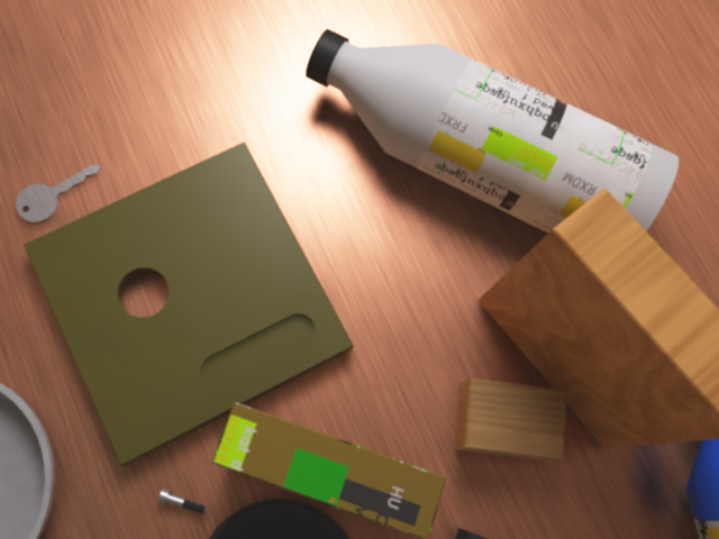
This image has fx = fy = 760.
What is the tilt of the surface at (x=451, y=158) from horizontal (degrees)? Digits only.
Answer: 64
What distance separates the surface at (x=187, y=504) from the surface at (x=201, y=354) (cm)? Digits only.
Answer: 7.9
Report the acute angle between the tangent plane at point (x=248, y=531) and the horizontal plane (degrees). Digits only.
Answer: 45
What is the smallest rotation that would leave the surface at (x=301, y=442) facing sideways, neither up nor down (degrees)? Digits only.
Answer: 90
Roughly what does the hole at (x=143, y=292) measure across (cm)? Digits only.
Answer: 2.8
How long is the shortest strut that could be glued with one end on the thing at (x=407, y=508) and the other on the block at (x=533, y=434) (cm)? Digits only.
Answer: 2.4
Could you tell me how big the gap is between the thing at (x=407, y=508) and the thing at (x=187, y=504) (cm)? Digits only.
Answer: 2.3
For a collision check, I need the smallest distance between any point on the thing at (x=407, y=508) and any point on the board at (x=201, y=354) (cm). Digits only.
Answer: 0.5
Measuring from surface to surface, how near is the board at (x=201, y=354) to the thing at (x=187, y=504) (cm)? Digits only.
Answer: 2.0
